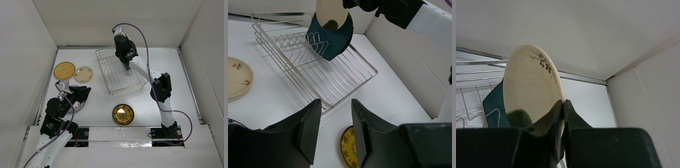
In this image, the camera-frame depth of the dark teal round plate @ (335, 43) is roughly 0.548 m.
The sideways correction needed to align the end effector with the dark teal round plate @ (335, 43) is 0.017 m to the left.
